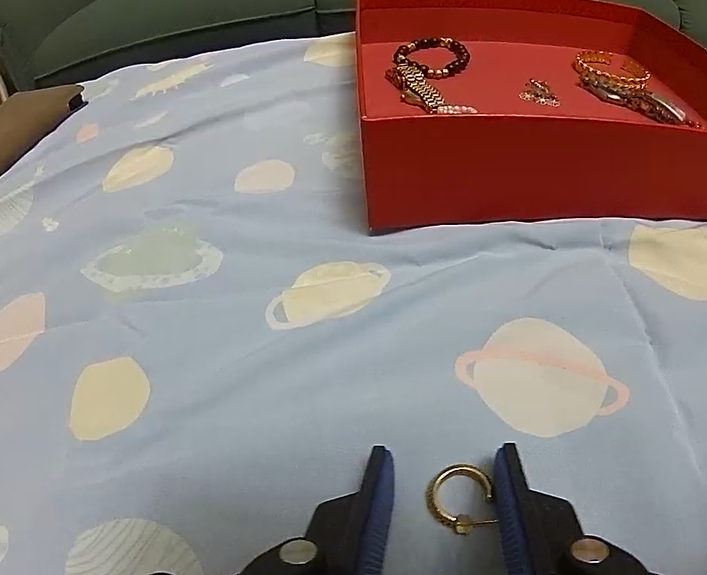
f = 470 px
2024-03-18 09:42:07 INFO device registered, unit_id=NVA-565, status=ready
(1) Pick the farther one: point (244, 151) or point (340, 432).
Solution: point (244, 151)
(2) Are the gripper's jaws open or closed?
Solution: The jaws are open.
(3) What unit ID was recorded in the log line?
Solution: The recorded unit ID is NVA-565.
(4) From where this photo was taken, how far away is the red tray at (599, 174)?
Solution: 0.162 m
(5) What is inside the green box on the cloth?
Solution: The box is red, and it holds jewellery.
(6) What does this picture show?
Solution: A gripper is poised around a small gold hoop earring on a planet-patterned cloth, with a red box of jewellery behind it.
